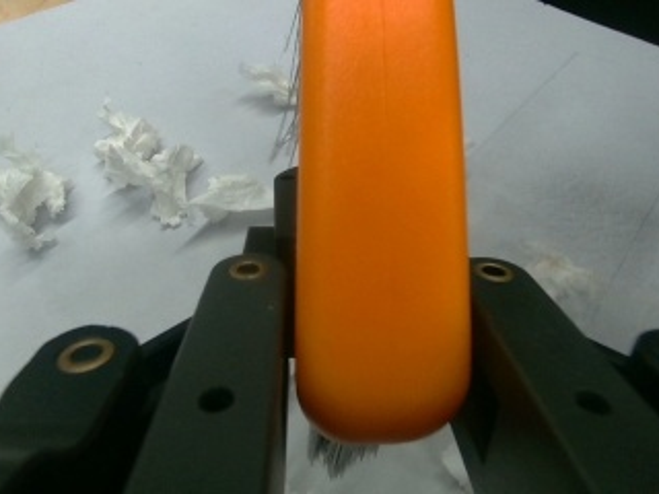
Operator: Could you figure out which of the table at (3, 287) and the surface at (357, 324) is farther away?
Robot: table at (3, 287)
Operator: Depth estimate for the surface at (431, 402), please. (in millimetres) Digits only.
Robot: 69
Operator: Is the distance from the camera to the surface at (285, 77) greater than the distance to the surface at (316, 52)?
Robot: yep
